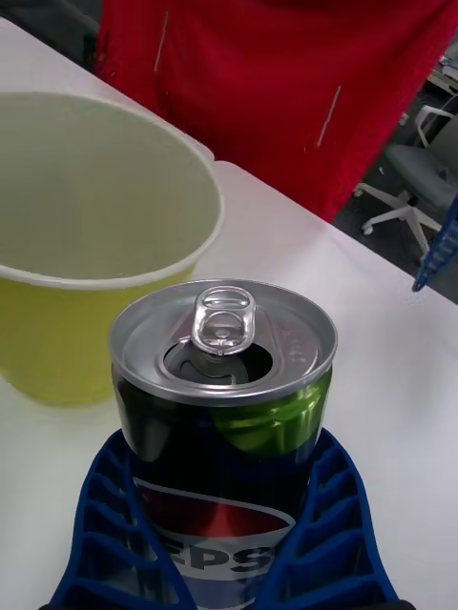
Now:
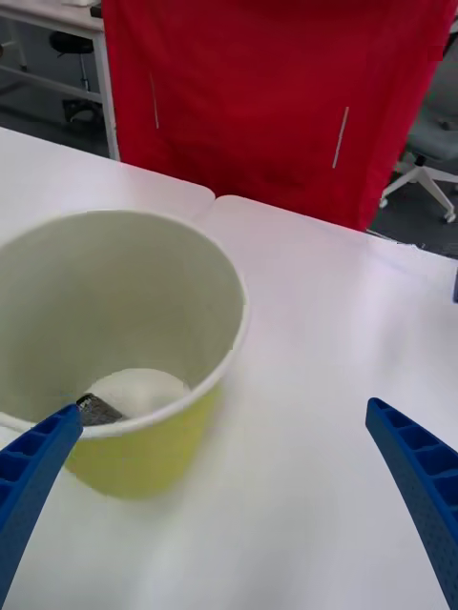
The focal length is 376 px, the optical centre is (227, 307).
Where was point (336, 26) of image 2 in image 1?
[372, 23]
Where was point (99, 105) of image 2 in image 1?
hidden
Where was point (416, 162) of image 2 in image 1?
[409, 201]
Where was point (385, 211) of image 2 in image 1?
[368, 237]
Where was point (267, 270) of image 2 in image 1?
[246, 239]
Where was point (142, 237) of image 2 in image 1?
[135, 145]
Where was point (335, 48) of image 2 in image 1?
[366, 45]
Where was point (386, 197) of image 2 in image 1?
[373, 226]
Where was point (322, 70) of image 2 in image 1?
[348, 63]
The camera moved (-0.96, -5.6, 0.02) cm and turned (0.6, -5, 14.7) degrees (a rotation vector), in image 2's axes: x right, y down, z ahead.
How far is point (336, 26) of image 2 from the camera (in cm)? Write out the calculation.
Same point in image 1: (372, 23)
Lens distortion: small
With the camera's turn undone = (372, 23) rotated by (-0.6, 5, -14.7) degrees = (330, -11)
Parallax in y = -11 - 26 = -37 px
Pixels from centre = -11 - 307 = -318 px
Depth = (focal length × move down - pixels from centre × move ahead) / parallax = (376 × (-5.6) - (-318) × 0.02) / (-37) = (-2105.6 - (-6.36)) / (-37) = -2099.24 / (-37) = 56.7 cm
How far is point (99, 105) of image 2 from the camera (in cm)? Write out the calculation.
Same point in image 1: hidden, so can't triangulate
Depth by eye ≈ 268.8 cm
